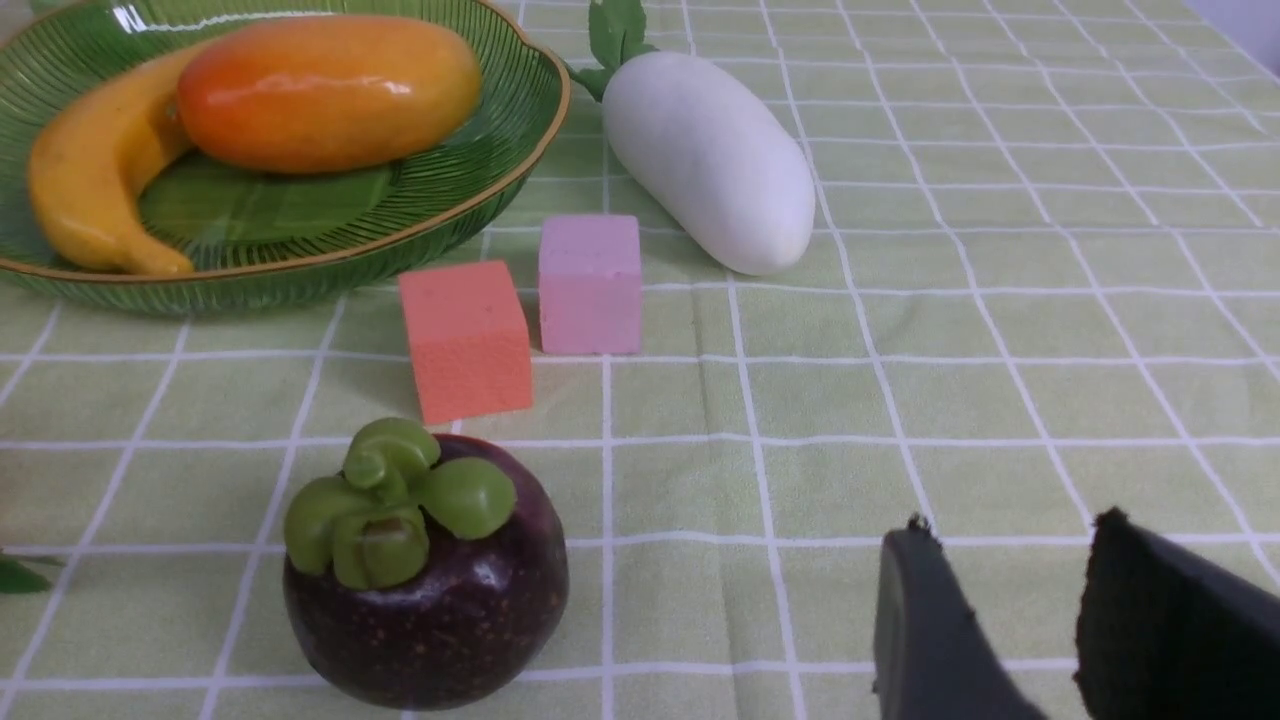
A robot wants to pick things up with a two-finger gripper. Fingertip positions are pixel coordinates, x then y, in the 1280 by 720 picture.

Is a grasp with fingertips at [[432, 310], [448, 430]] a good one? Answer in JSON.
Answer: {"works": true}

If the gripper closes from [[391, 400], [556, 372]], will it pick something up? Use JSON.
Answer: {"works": true}

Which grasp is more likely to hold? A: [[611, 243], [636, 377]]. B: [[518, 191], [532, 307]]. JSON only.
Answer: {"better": "A", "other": "finger_hits_object"}

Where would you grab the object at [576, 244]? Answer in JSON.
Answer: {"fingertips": [[519, 262], [653, 367]]}

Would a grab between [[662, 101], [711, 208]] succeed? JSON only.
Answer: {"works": false, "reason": "finger_hits_object"}

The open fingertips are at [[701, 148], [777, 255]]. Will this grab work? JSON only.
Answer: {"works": false, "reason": "finger_hits_object"}

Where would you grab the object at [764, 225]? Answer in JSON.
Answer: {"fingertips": [[650, 222], [816, 175]]}

